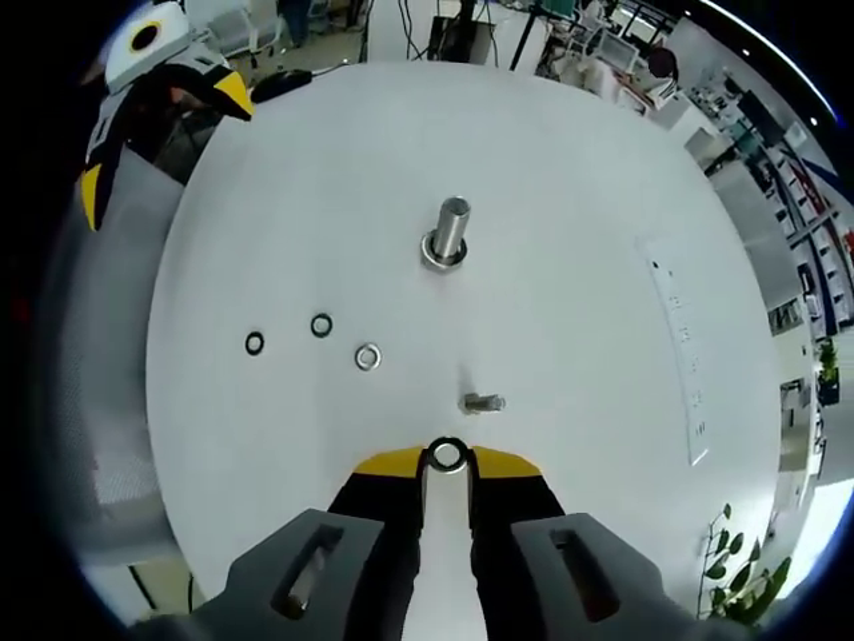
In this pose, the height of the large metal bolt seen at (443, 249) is 2.6 inches.
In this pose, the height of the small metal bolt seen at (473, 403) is 2.3 inches.
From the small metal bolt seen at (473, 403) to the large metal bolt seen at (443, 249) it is 4.3 inches.
